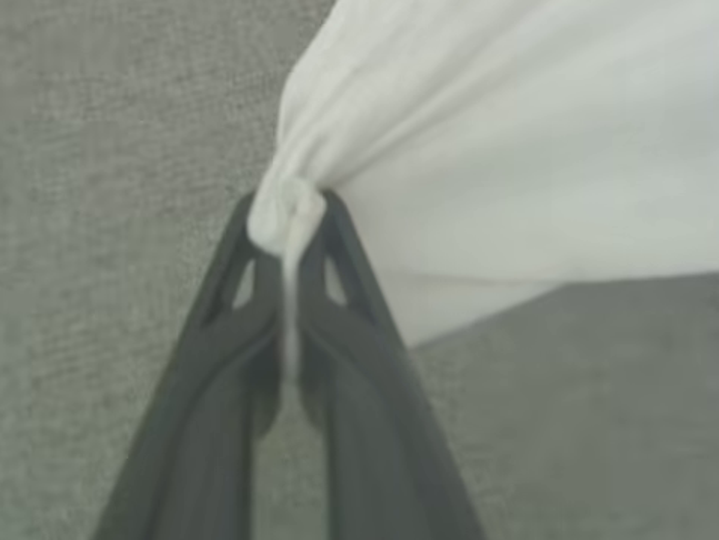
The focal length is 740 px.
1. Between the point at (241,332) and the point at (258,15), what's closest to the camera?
point at (241,332)
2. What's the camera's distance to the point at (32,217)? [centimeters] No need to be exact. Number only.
17
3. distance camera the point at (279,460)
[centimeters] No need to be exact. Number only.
16
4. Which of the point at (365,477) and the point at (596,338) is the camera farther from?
point at (596,338)
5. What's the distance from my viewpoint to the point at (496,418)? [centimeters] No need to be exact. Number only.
17
